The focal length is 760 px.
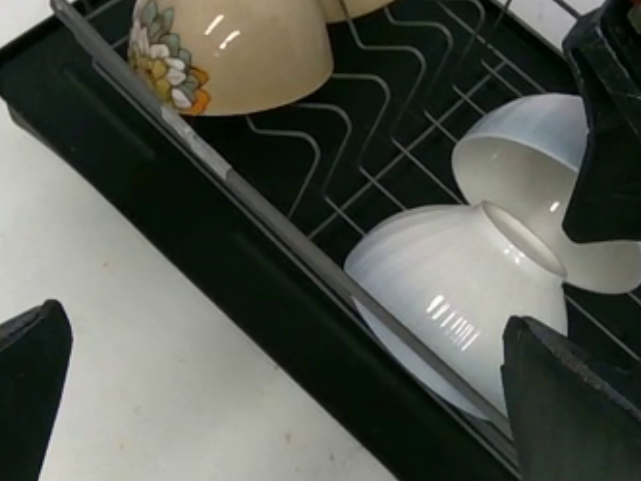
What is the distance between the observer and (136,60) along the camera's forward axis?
393 millimetres

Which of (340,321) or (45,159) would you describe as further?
(45,159)

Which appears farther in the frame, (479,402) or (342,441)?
(342,441)

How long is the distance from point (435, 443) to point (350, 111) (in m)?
0.20

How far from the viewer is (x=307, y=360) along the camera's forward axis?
42.4cm

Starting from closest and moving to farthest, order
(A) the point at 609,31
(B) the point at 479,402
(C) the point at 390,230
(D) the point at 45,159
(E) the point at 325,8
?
(A) the point at 609,31, (B) the point at 479,402, (C) the point at 390,230, (E) the point at 325,8, (D) the point at 45,159

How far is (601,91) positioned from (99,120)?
298 millimetres

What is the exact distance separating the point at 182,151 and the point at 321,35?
115 millimetres

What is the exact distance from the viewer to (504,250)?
0.34m

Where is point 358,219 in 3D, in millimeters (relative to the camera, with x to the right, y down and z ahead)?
(22, -12, 438)

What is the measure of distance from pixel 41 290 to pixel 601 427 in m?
0.40

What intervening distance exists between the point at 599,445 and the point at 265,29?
314 mm

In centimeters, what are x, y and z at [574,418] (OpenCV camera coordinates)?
(3.6, 2.5, 10.8)

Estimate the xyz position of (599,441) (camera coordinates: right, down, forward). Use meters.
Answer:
(0.036, 0.026, 0.098)

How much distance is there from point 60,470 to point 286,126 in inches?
9.17

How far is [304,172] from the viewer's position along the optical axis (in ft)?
1.45

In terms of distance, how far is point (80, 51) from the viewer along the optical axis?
0.47 meters

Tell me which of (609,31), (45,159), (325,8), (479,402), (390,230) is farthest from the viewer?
(45,159)

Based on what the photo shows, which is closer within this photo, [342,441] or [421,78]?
[342,441]

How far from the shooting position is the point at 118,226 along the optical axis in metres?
0.47

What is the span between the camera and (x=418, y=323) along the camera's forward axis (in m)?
0.33

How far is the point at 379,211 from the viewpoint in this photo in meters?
0.44

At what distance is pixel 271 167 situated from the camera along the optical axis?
44.3 centimetres
